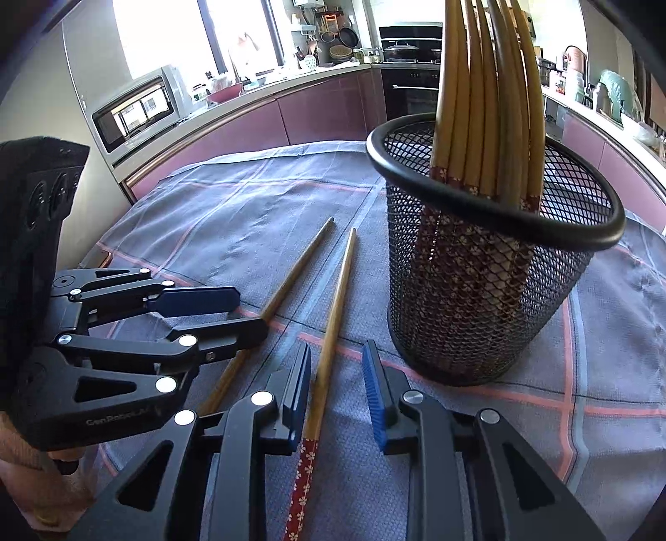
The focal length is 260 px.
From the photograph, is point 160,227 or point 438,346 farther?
point 160,227

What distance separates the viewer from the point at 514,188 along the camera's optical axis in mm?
72

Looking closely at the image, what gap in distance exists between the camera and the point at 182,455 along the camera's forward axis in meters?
0.048

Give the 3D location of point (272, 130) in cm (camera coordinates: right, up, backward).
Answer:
(-25.3, 64.5, -88.3)

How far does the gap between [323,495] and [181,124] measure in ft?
2.777

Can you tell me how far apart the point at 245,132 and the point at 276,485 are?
983 millimetres

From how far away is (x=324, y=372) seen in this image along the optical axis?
0.122m

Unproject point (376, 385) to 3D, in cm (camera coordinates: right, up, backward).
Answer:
(1.5, -3.5, -8.5)

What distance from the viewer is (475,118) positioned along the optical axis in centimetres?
7.5

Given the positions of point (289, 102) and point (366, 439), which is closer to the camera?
point (366, 439)

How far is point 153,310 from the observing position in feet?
0.401

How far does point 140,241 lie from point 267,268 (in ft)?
0.722

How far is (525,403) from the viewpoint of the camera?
3.50 inches

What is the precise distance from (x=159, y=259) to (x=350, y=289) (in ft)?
0.668

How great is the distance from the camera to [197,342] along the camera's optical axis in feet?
0.313

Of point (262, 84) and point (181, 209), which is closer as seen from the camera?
point (181, 209)

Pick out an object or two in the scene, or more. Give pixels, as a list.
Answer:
- microwave (137, 108)
- black mesh holder (479, 300)

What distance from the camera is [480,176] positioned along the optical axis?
0.267 ft
